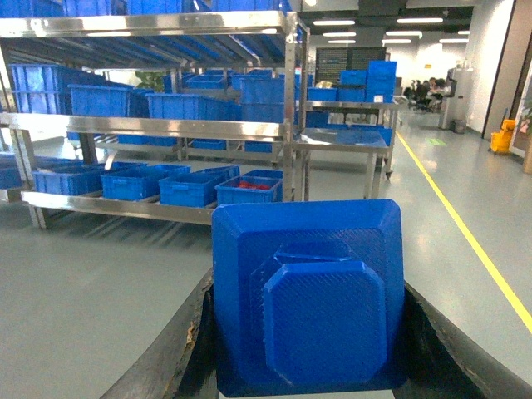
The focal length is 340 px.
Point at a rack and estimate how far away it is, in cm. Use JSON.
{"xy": [272, 29], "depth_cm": 172.6}
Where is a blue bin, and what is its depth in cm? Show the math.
Location: (229, 194)
Endpoints: (217, 191), (280, 188)
Size in pixels = √((280 − 217)² + (191 − 188)²) = 63 px
True size ≈ 39.4 cm
Depth = focal length × true size / size in pixels = 340 × 39.4 / 63 = 212.6 cm
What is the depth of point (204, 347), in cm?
7.0
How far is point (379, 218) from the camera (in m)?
0.078
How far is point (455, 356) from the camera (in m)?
0.064
